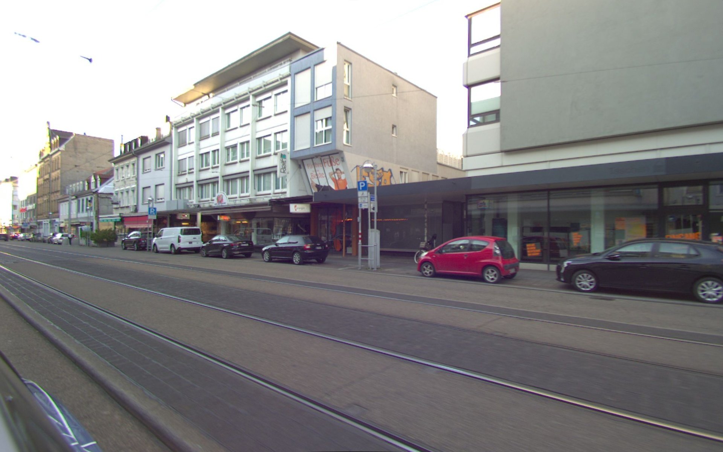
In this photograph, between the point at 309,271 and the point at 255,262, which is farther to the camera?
the point at 255,262

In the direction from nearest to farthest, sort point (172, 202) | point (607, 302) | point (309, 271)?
1. point (607, 302)
2. point (309, 271)
3. point (172, 202)

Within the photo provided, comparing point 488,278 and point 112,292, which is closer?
point 112,292

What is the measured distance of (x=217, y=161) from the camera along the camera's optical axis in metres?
31.1

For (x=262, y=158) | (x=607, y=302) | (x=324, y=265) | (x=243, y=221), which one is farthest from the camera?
(x=243, y=221)

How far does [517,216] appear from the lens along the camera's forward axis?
1591cm

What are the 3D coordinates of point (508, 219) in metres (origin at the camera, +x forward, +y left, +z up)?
(16.06, -6.54, 0.21)

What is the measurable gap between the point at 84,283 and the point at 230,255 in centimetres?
1179

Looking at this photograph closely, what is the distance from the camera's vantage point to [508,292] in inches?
386

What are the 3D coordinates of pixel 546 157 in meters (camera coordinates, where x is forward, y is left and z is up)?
(14.91, -7.57, 2.59)

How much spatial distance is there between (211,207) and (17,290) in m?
24.4

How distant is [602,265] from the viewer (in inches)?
390

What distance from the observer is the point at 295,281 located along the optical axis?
1103 centimetres

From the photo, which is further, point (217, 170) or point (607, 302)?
point (217, 170)

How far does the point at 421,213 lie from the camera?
21515 millimetres

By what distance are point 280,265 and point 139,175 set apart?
3290 centimetres

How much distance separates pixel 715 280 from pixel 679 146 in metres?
5.88

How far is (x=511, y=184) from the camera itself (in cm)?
1397

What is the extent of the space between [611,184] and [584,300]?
6.74 metres

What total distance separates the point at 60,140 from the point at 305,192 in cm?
6879

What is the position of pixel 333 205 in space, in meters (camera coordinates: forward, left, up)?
(24.78, 1.49, 1.25)

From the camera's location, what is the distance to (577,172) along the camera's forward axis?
41.0 ft

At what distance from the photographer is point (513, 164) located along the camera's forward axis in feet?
51.7
